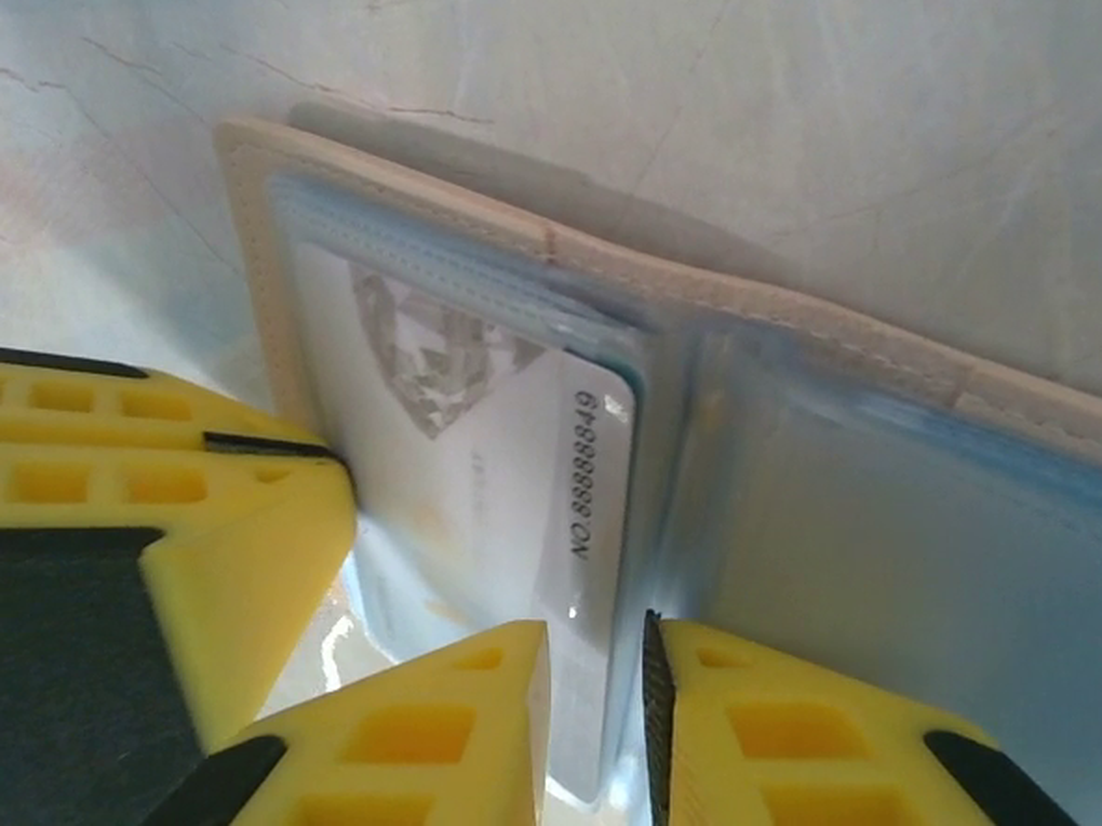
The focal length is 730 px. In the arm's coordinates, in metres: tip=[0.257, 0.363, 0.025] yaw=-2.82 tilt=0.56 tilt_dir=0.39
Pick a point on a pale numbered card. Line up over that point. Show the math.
Pale numbered card: at (475, 475)
Going straight down, the gripper lands at: (638, 606)
Offset right in the image ≈ -0.028 m
Offset up in the image ≈ 0.012 m
Image right, in the arm's axes = (cos(yaw), sin(yaw)) = (cos(-2.82), sin(-2.82)) = (-0.949, -0.316)
Image up, in the arm's axes = (-sin(yaw), cos(yaw)) = (0.316, -0.949)
Move = offset right · image right + offset up · image up = -0.028 · (-0.949, -0.316) + 0.012 · (0.316, -0.949) = (0.030, -0.003) m
Target = tip + move = (0.257, 0.363) + (0.030, -0.003) = (0.287, 0.360) m
Length of the move = √(0.030² + (-0.003)²) = 0.030 m
Lined up already (within 0.02 m)? 0.030 ≥ 0.02, so no
